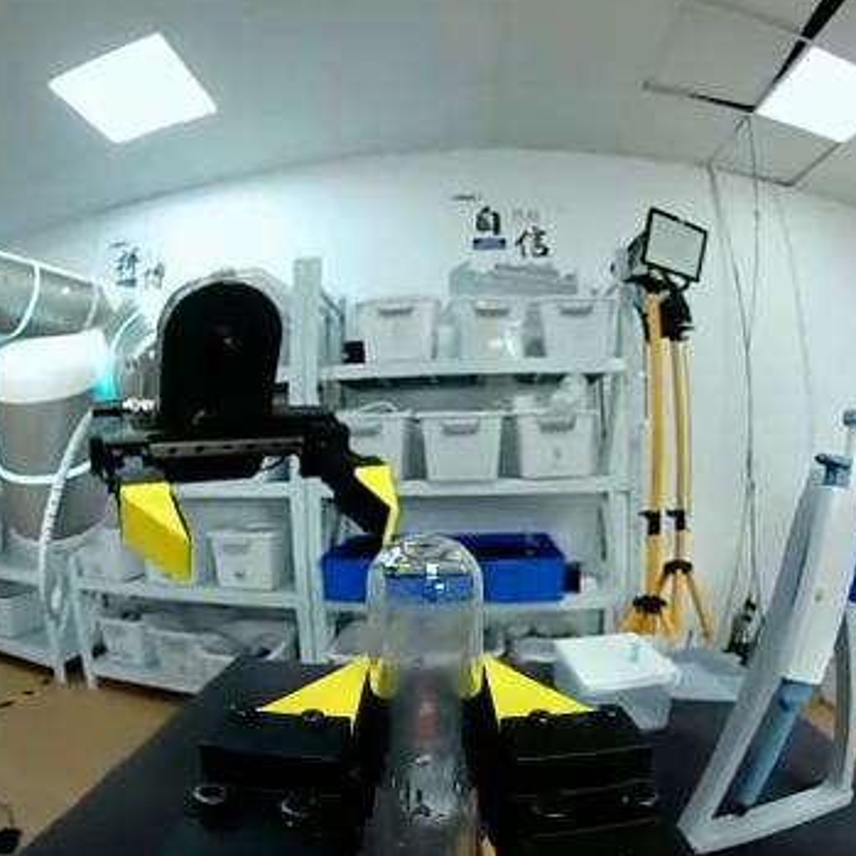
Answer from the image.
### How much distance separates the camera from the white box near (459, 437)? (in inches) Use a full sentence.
From where the picture was taken, the white box near (459, 437) is about 66.8 inches away.

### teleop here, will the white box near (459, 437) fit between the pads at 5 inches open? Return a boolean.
False

